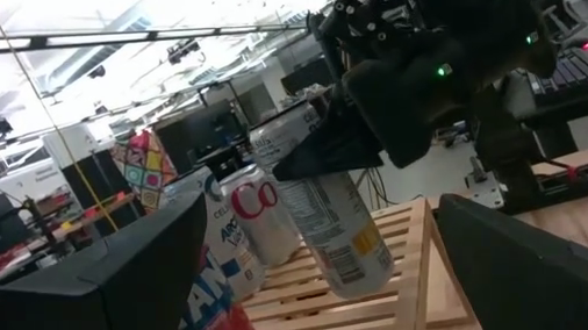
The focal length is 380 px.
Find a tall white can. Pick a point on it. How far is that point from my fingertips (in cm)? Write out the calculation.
Where the fingertips would meet: at (324, 208), depth ≈ 11.0 cm
Tall white can: at (248, 189), depth ≈ 45.3 cm
Forward = object depth − fingertip depth = 45.3 − 11.0 = 34.3 cm
Right of the fingertips ≈ -5.9 cm
Down from the fingertips ≈ 3.7 cm
Straight-line distance = √(forward² + right² + down²) = √(34.3² + (-5.9)² + 3.7²) = 35.0 cm
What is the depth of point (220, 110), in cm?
459.8
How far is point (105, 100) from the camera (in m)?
5.019
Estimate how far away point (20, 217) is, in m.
2.954
